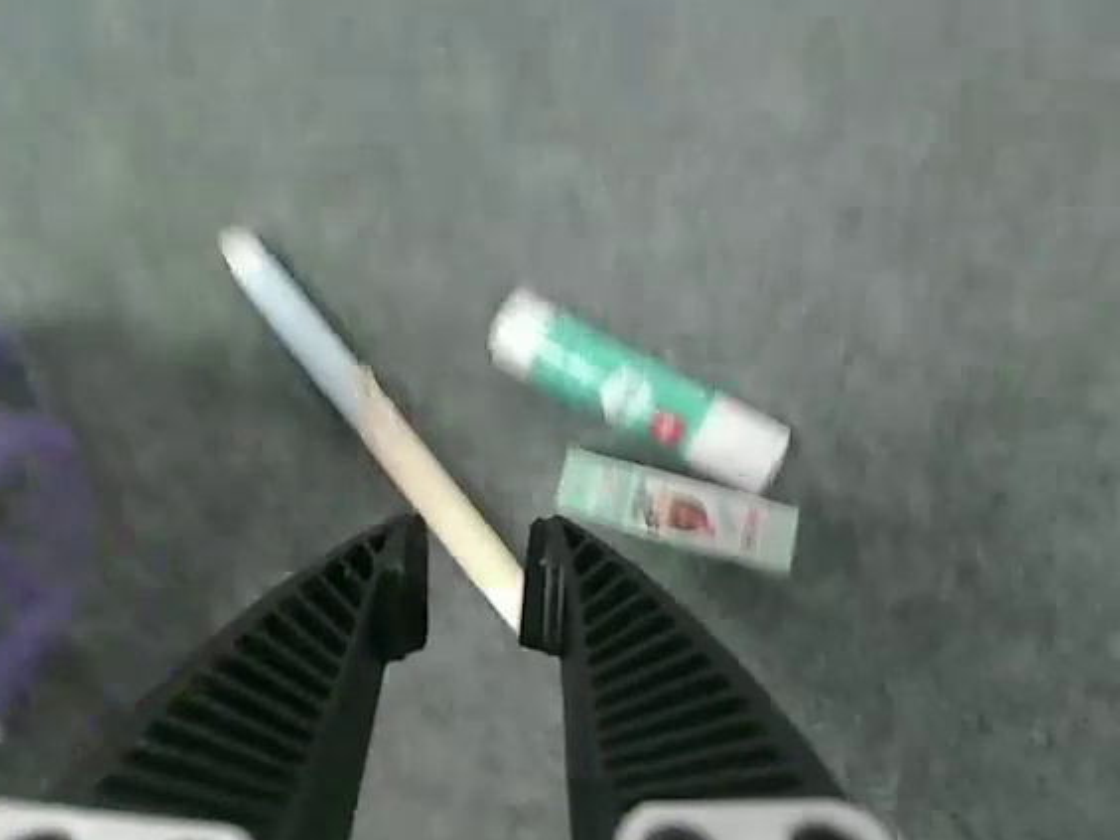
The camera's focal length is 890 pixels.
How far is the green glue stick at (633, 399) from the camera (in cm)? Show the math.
True size ≈ 2.1 cm
Edge pixels: (618, 429), (654, 358)
Size in pixels = √((654 - 618)² + (429 - 358)²) = 80 px
Depth = focal length · true size / size in pixels = 890 · 2.1 / 80 = 23.4 cm
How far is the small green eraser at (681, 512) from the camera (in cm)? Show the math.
True size ≈ 6.0 cm
Edge pixels: (561, 479), (795, 543)
Size in pixels = √((795 - 561)² + (543 - 479)²) = 243 px
Depth = focal length · true size / size in pixels = 890 · 6.0 / 243 = 22.0 cm
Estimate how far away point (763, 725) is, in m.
0.089
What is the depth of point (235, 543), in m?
0.237
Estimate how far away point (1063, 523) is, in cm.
23.8
